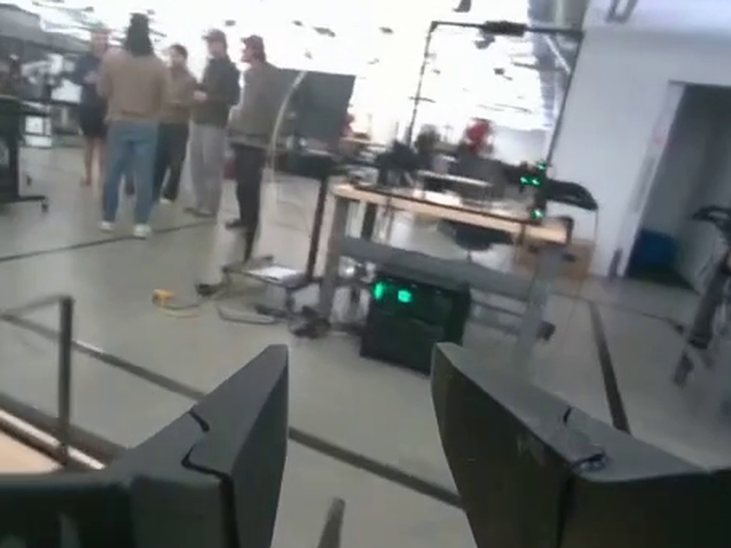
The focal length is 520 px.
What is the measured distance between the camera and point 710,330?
310.3cm

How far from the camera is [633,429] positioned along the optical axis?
8.375 ft

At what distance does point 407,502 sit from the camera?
1.728 meters

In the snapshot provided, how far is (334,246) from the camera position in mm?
2887

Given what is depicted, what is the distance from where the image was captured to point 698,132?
212.75 inches

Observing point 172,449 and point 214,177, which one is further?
point 214,177

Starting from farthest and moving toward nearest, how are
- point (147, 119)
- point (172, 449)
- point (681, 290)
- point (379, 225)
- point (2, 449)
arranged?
1. point (681, 290)
2. point (147, 119)
3. point (379, 225)
4. point (2, 449)
5. point (172, 449)

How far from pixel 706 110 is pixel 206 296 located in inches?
198.78

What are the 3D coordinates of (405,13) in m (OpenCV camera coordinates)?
(0.323, -2.158, 4.364)

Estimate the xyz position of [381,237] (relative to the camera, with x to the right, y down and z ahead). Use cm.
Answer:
(8.7, -22.1, 316.2)

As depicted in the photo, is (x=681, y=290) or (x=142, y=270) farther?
(x=681, y=290)

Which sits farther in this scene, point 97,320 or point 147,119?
point 147,119

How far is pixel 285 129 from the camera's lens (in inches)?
118.84

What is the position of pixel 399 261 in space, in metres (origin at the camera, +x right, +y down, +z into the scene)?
(0.165, -0.066, 2.729)

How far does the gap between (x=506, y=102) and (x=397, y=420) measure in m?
2.336

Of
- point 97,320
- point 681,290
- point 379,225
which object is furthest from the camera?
point 681,290

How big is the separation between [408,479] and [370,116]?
2.574 metres

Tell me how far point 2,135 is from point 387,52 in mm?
3138

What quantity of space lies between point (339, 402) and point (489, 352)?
1.099 meters

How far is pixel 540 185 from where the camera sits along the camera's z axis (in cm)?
288.7

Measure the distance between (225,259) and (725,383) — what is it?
122.57 inches

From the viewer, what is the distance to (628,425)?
2604 millimetres

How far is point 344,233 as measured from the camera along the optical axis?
9.509 feet
